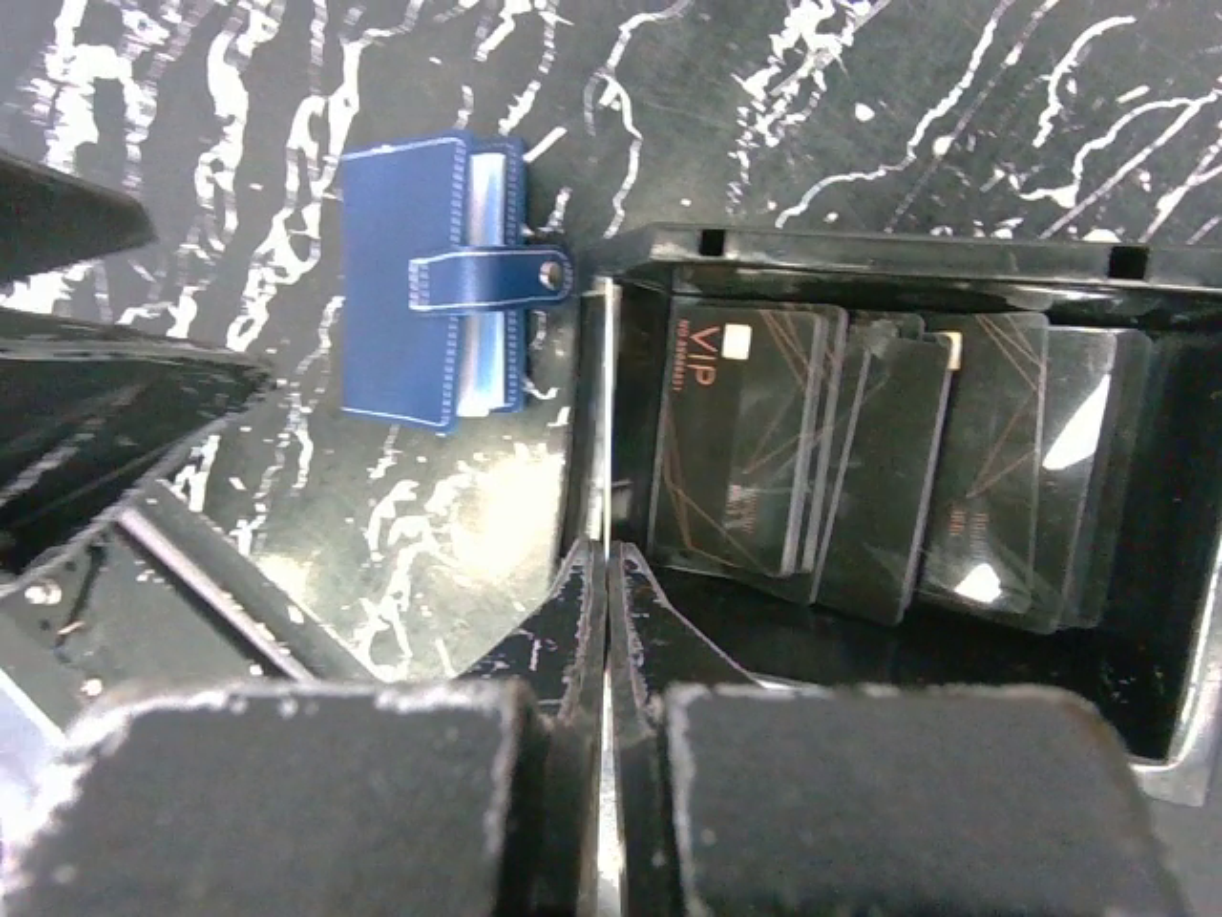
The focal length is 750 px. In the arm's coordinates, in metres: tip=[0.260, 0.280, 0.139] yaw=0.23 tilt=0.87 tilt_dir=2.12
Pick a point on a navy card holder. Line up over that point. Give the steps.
Navy card holder: pixel (443, 285)
Going straight down, the gripper lands at: (731, 504)
Gap right in the image ≈ -0.091 m
Gap up in the image ≈ 0.075 m
Image right, in the arm's axes = (cos(yaw), sin(yaw)) = (cos(0.23), sin(0.23)) = (0.974, 0.228)
Image up, in the arm's axes = (-sin(yaw), cos(yaw)) = (-0.228, 0.974)
Move = gap right × image right + gap up × image up = -0.091 × (0.974, 0.228) + 0.075 × (-0.228, 0.974) = (-0.106, 0.052) m
New position = tip + move = (0.260, 0.280) + (-0.106, 0.052) = (0.154, 0.332) m
Distance to move = √((-0.106)² + 0.052²) = 0.118 m
Lined up already (within 0.02 m)? 0.118 ≥ 0.02, so no
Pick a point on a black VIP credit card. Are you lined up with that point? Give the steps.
Black VIP credit card: pixel (736, 425)
Going straight down, the gripper lands at: (731, 504)
Gap right in the image ≈ 0.001 m
Gap up in the image ≈ 0.027 m
Image right, in the arm's axes = (cos(yaw), sin(yaw)) = (cos(0.23), sin(0.23)) = (0.974, 0.228)
Image up, in the arm's axes = (-sin(yaw), cos(yaw)) = (-0.228, 0.974)
Move = gap right × image right + gap up × image up = 0.001 × (0.974, 0.228) + 0.027 × (-0.228, 0.974) = (-0.005, 0.027) m
New position = tip + move = (0.260, 0.280) + (-0.005, 0.027) = (0.255, 0.307) m
Distance to move = √((-0.005)² + 0.027²) = 0.027 m
Lined up (within 0.02 m)? 0.027 ≥ 0.02, so no
